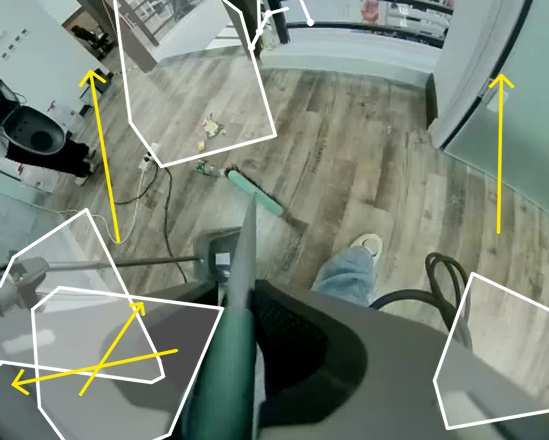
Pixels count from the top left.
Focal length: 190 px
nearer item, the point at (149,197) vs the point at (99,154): point at (149,197)
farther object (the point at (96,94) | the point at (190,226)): point at (96,94)
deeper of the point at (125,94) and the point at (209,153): point at (125,94)
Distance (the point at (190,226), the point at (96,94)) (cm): 302
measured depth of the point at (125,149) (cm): 123
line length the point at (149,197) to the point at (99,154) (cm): 111
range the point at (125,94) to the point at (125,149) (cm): 107
